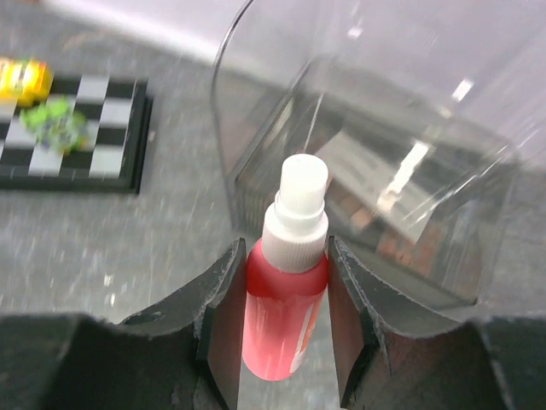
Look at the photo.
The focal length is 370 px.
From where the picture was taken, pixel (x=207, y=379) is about 7 cm away.
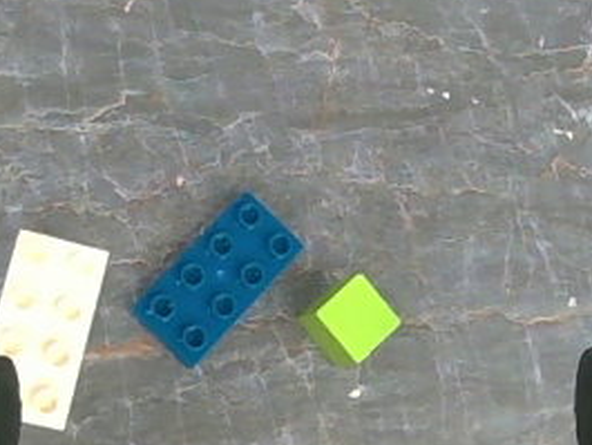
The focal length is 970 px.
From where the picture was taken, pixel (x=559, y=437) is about 40 cm away.
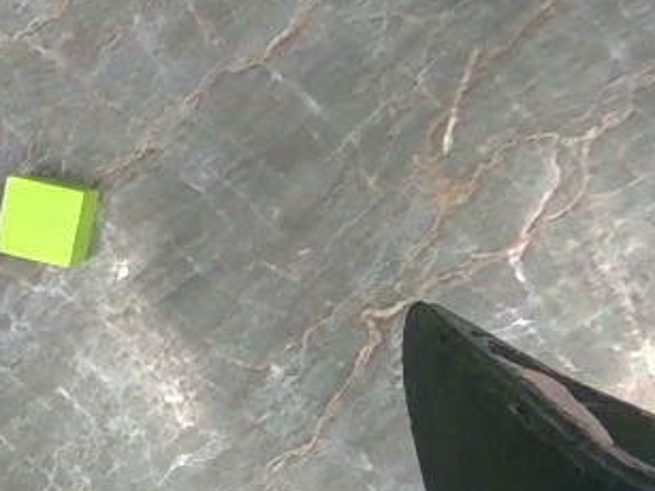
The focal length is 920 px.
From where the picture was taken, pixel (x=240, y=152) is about 30 cm away.
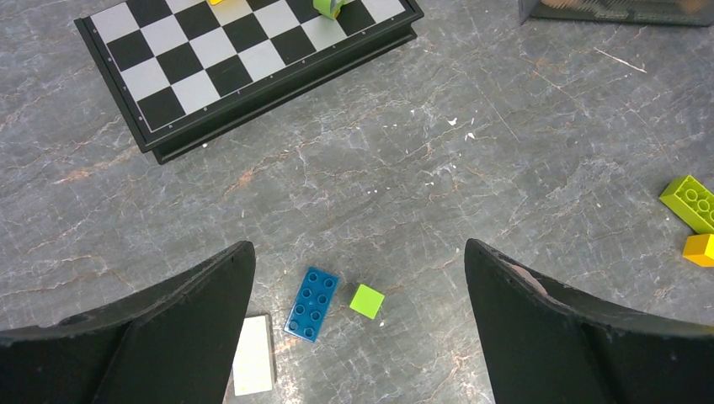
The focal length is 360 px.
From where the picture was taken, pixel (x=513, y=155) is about 40 cm away.
